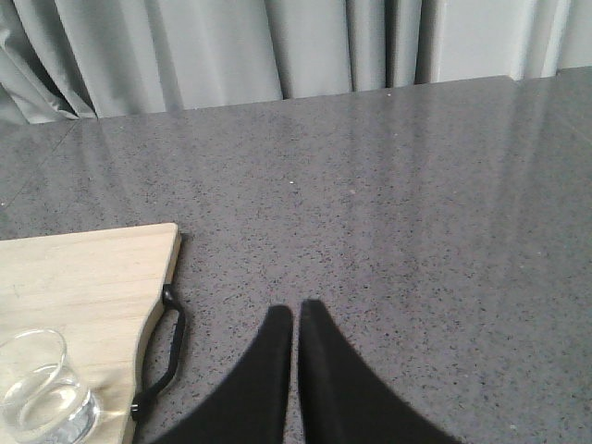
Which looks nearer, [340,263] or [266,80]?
[340,263]

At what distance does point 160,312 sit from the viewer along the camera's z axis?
1.195 ft

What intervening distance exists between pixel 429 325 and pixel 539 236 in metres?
0.15

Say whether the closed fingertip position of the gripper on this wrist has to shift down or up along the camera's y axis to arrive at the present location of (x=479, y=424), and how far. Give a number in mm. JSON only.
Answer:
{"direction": "down", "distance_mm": 96}

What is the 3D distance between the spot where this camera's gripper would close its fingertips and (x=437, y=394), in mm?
214

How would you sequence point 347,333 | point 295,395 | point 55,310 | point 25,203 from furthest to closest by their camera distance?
1. point 25,203
2. point 55,310
3. point 347,333
4. point 295,395

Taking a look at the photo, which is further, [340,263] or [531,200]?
[531,200]

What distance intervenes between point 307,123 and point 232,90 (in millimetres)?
147

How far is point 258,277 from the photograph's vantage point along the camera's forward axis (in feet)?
1.29

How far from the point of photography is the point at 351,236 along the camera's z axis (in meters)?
0.43

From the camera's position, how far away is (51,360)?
31.3 centimetres

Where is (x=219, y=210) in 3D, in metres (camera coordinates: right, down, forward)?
(-0.085, -0.002, 0.482)

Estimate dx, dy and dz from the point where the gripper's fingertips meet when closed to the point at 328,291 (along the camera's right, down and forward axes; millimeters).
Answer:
(23, 34, 255)

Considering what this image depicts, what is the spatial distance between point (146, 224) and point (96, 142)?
0.789ft

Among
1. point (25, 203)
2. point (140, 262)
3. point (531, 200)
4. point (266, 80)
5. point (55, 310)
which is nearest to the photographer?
point (55, 310)

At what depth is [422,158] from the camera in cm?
53.1

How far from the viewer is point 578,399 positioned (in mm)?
281

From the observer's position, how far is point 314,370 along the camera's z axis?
0.08m

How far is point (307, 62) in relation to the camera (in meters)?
0.69

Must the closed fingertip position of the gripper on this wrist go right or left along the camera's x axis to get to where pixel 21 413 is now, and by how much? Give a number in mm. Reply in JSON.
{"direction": "left", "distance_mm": 175}

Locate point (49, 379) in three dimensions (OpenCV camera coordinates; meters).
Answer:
(-0.164, 0.109, 0.299)

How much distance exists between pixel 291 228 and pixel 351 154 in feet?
0.52

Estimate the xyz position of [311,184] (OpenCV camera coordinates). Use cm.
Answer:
(1.3, -3.1, 50.8)

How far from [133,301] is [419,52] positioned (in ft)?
1.86

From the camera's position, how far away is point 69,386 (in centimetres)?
29.4

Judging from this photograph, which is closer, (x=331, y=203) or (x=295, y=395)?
(x=295, y=395)

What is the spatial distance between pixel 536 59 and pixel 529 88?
0.06 metres
